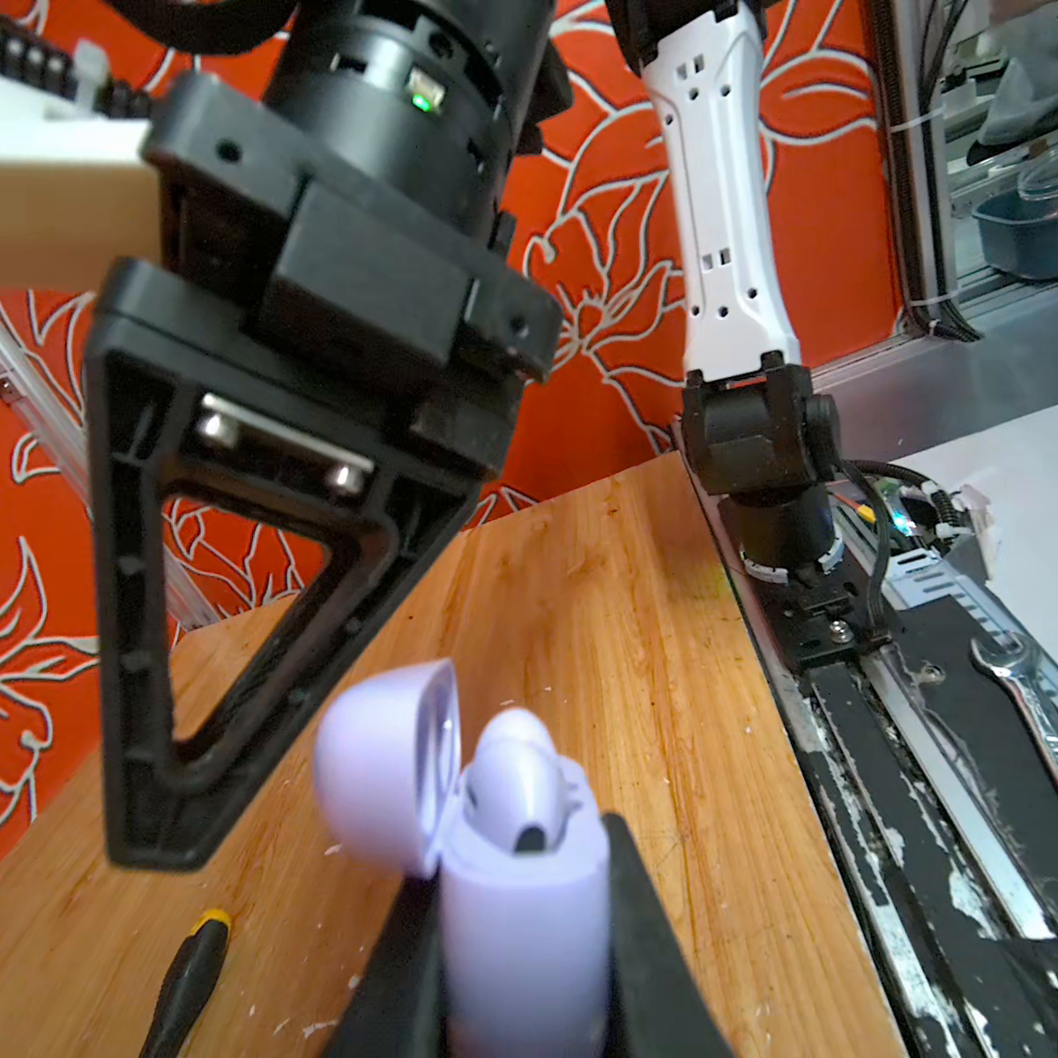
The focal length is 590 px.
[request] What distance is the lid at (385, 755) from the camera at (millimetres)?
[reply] around 70 mm
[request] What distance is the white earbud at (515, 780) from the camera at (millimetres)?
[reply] around 72 mm
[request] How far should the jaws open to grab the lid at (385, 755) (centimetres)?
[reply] around 1.9 cm
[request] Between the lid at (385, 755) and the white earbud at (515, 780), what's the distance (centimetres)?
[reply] around 1.6 cm
